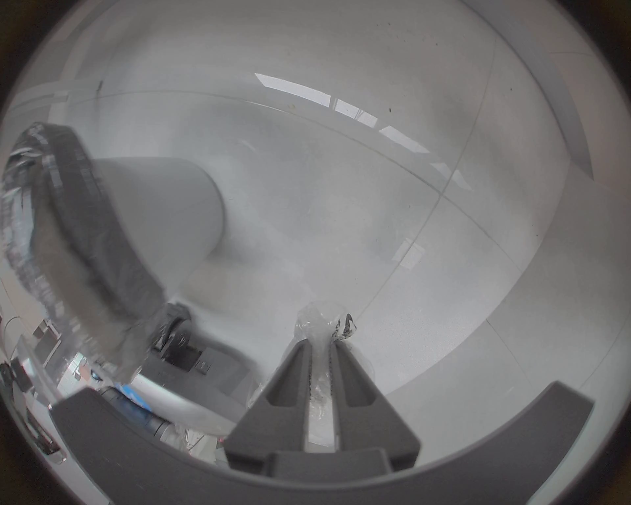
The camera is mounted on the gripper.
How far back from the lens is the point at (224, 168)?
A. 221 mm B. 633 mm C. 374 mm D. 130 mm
A
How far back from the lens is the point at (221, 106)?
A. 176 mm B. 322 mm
A
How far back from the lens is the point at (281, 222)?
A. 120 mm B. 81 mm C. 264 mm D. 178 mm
C
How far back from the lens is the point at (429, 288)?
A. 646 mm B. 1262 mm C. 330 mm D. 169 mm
C
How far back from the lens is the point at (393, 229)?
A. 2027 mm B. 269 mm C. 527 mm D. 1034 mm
B
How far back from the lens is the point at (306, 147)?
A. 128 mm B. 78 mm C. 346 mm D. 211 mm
D
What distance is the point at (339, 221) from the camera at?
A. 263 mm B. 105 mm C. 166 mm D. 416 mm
A
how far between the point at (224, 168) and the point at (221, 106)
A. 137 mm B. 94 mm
B
